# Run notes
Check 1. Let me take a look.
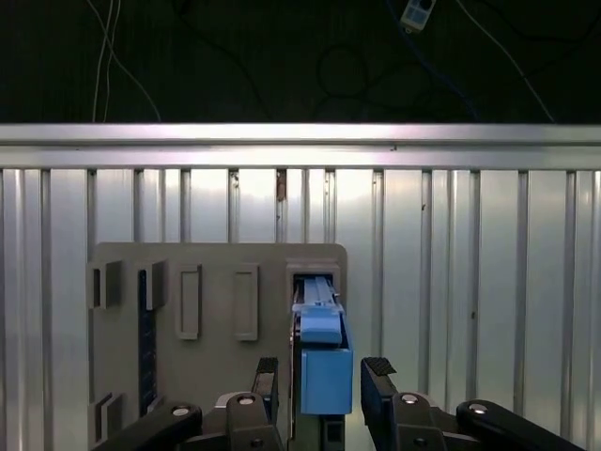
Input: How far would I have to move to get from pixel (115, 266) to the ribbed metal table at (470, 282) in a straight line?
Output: 11.4 inches.
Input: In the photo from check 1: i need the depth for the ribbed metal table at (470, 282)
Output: 12.2 inches.
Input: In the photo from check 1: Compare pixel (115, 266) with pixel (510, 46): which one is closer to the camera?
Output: Pixel (115, 266).
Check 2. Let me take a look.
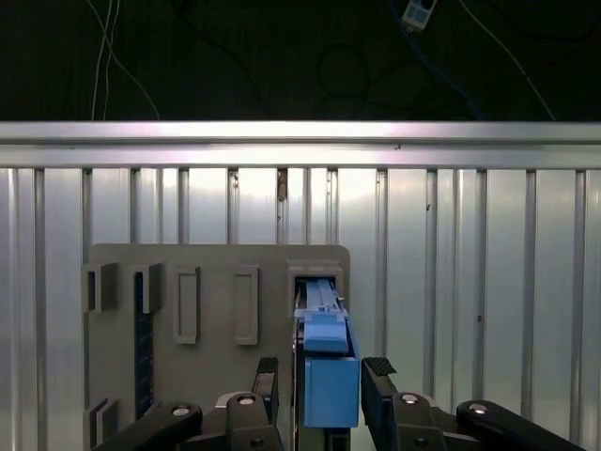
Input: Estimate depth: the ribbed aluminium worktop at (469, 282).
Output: 11.8 inches.
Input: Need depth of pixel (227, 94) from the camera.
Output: 43.0 inches.
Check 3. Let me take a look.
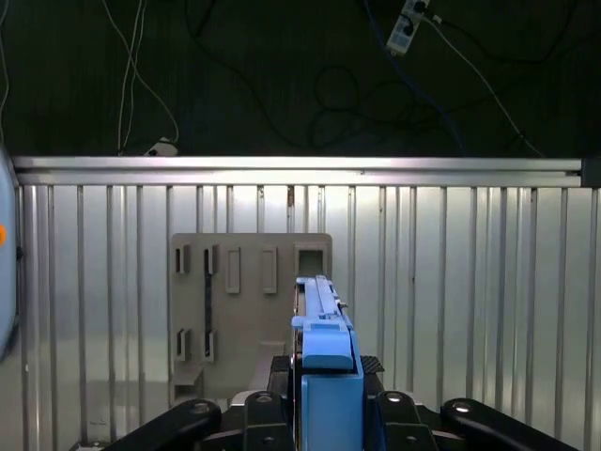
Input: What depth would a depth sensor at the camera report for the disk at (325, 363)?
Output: 4.9 inches.
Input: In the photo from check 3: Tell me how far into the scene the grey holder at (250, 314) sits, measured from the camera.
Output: 19.0 inches.
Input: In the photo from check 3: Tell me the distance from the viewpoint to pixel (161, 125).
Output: 50.5 inches.
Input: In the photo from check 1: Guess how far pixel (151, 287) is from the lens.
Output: 11.1 inches.
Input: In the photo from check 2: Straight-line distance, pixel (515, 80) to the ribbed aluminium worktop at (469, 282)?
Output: 41.7 inches.
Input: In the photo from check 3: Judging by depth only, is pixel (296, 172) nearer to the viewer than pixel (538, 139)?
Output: Yes.
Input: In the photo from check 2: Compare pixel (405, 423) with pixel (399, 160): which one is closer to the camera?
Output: Pixel (405, 423).
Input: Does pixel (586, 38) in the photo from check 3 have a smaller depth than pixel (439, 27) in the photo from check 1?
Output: No.
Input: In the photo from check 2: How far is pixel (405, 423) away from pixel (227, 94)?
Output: 43.9 inches.
